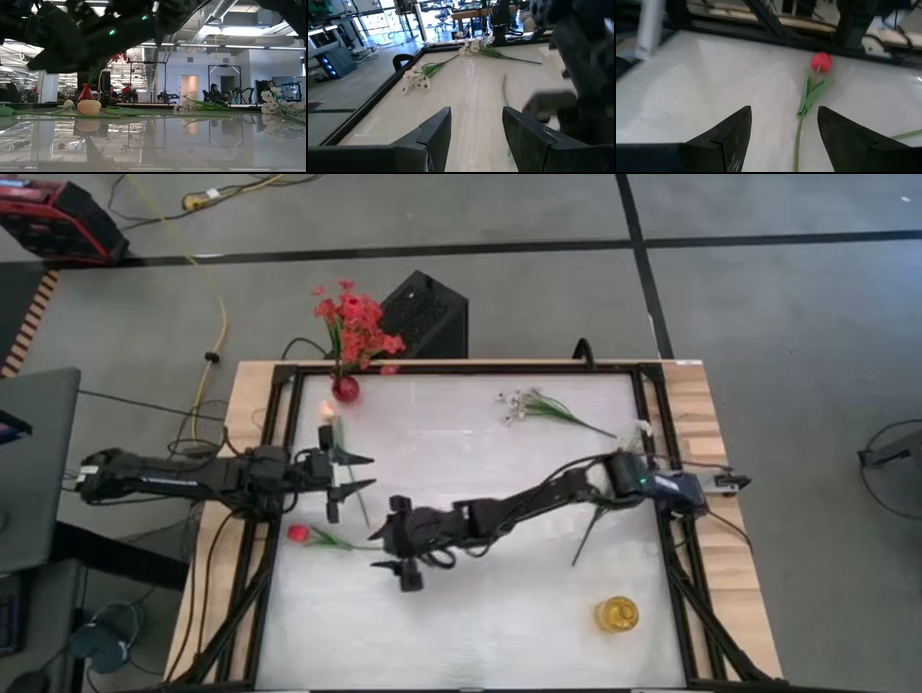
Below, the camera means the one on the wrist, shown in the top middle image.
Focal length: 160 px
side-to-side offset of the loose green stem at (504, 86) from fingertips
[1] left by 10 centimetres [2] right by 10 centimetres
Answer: 2
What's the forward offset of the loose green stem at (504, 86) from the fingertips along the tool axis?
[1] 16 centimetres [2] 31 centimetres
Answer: 2
